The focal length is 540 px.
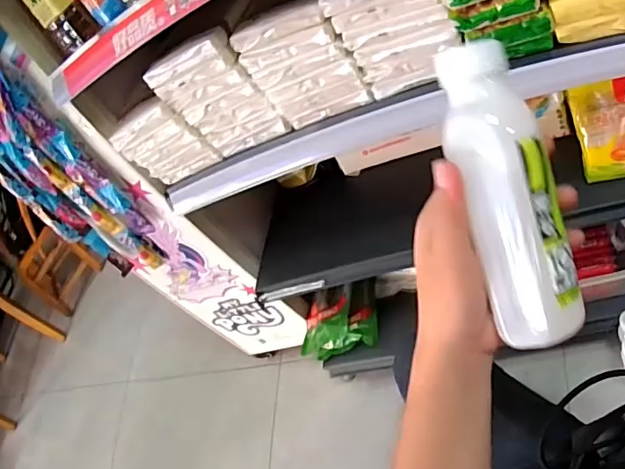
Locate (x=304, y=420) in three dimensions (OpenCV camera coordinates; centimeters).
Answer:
(-4.1, 46.7, 134.4)

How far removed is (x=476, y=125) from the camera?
0.934 feet

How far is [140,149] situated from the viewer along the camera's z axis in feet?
2.851

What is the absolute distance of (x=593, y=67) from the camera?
570 millimetres

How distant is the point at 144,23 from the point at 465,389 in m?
0.590

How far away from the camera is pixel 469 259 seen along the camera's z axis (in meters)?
0.303

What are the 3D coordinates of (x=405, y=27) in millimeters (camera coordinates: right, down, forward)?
(100, -256, 632)

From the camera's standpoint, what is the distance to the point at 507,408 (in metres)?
0.611

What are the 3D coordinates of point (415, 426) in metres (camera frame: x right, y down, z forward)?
(0.063, 0.126, 0.337)

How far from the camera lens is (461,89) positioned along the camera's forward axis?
29.0 cm

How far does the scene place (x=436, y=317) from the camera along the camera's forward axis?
320mm

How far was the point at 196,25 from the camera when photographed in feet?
2.421

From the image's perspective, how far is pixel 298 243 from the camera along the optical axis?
5.888ft
